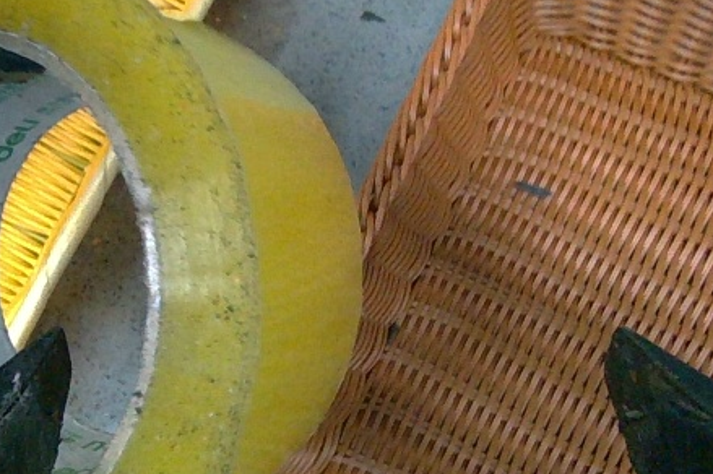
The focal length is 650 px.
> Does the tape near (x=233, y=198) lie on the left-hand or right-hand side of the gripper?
It's left for the tape near (x=233, y=198).
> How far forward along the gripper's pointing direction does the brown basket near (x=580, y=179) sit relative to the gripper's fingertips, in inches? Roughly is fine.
7 inches or so.
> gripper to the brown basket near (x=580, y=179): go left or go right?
Going by the photo, right.
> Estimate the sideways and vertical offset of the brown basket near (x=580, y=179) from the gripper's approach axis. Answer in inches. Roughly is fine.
Go 5 inches right and 3 inches down.
